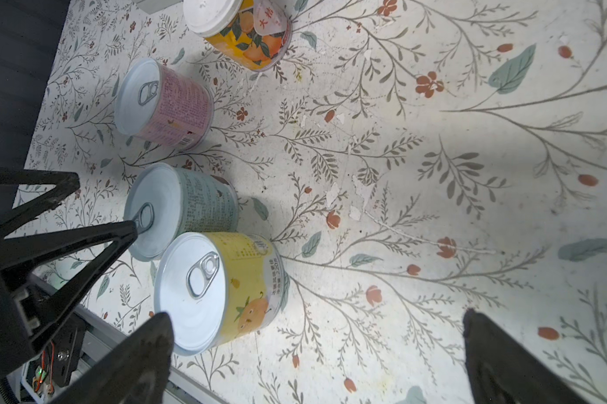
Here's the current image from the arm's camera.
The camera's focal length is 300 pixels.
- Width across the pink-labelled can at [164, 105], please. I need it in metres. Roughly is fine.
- 0.07 metres
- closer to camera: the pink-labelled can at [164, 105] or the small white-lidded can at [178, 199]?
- the small white-lidded can
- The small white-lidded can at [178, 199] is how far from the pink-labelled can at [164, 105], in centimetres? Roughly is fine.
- 10 centimetres
